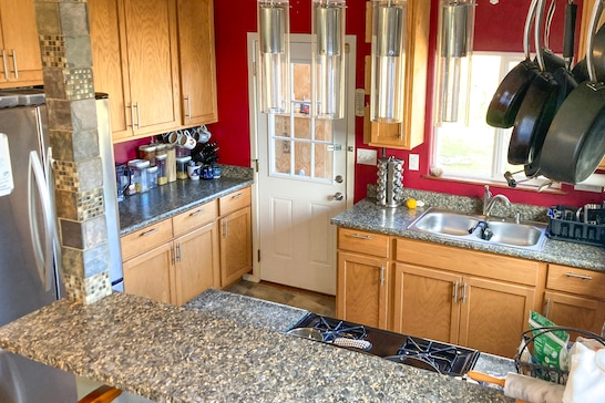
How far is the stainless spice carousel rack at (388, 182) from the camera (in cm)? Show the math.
Edge pixels: (391, 155), (389, 208)
Physical size ≈ 36.9 cm
Apparent size = √((391 - 389)² + (208 - 155)²) = 53 px
Focal length ≈ 570 px
Distance from the camera = focal length · physical size / apparent size = 570 · 36.9 / 53 = 396.8 cm
